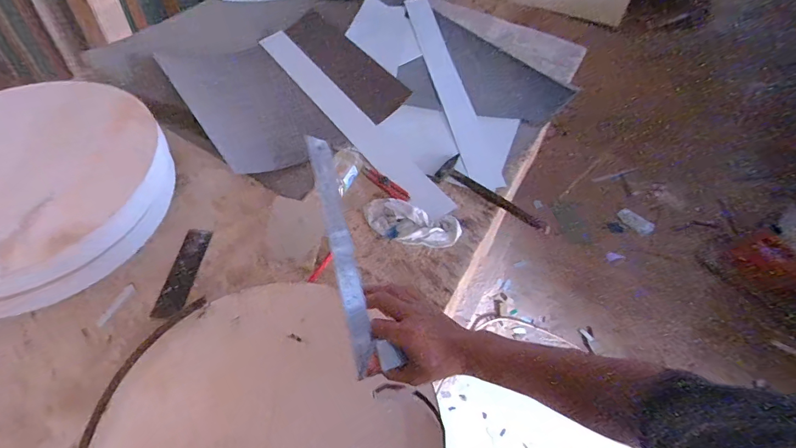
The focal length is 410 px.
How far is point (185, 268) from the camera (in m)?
0.809
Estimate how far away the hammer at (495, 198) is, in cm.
93.5
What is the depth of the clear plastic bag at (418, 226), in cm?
88.2
